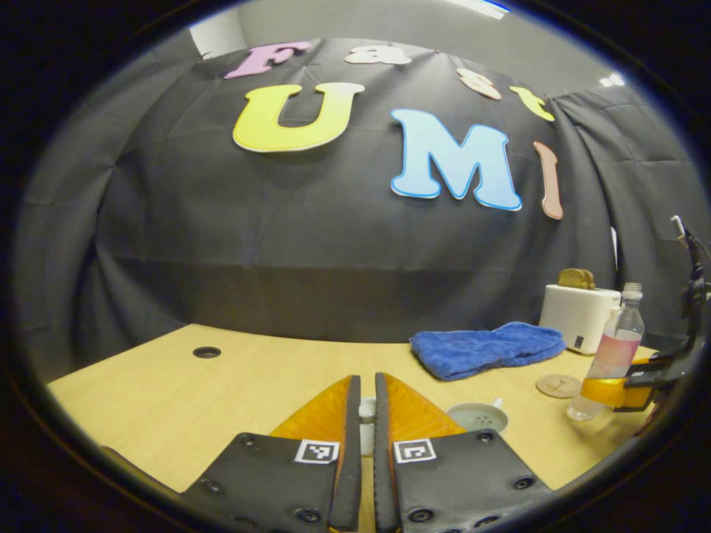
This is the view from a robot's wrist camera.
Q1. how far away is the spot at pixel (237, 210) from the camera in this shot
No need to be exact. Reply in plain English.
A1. The spot at pixel (237, 210) sits 0.49 m from the camera.

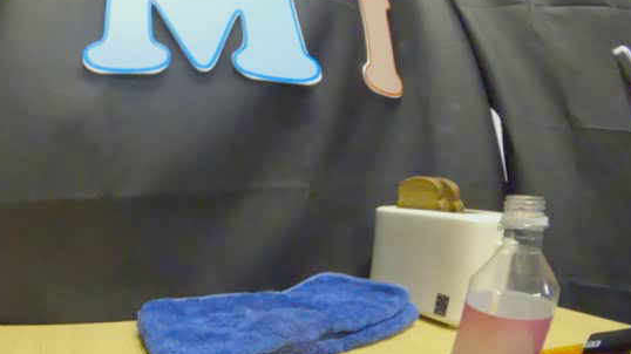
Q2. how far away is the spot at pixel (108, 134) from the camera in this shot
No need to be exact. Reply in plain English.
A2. The spot at pixel (108, 134) sits 0.43 m from the camera.

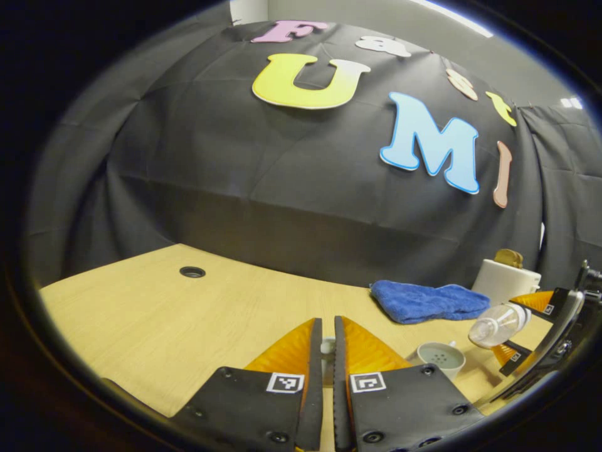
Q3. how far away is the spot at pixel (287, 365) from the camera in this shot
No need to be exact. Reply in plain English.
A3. The spot at pixel (287, 365) sits 0.07 m from the camera.

